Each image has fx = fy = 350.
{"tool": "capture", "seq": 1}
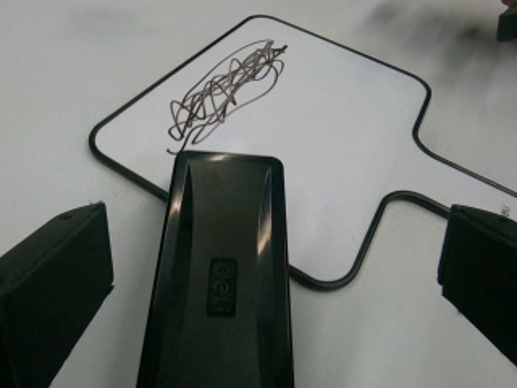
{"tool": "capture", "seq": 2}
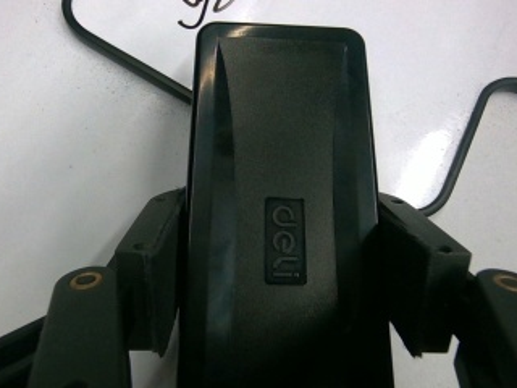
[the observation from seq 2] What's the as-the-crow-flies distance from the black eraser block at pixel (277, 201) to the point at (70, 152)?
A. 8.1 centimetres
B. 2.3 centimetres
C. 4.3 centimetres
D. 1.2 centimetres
A. 8.1 centimetres
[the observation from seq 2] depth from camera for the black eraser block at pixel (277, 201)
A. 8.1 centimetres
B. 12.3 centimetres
A. 8.1 centimetres
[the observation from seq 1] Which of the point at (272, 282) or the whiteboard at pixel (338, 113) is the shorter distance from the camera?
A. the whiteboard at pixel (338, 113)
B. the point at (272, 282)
B. the point at (272, 282)
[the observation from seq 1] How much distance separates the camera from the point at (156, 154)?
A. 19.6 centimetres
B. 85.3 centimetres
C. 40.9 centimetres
A. 19.6 centimetres
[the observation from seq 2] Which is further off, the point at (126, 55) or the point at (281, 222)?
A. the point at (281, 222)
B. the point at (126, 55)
B. the point at (126, 55)
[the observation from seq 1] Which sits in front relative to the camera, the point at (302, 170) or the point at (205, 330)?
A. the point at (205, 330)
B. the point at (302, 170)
A. the point at (205, 330)
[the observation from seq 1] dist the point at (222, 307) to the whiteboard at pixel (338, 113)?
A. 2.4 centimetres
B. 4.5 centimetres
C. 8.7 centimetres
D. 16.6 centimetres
D. 16.6 centimetres
